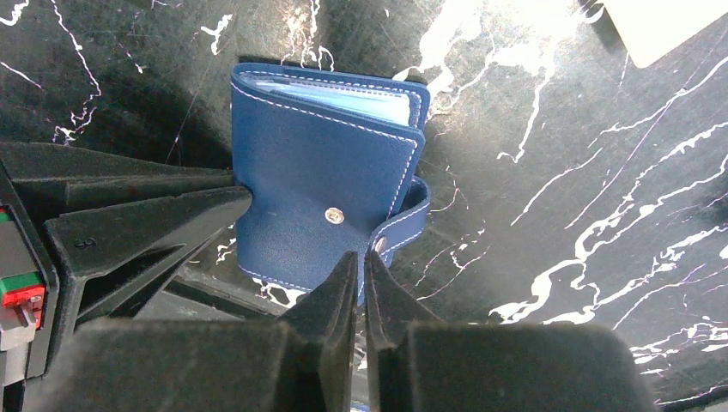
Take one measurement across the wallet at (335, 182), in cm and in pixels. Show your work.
Actual size ≈ 8.4 cm
Edges: (235, 182), (424, 182)
Size in the image = 424 - 235 = 189 px
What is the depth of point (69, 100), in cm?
15.2
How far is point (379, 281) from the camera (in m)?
0.108
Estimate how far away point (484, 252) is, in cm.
20.8
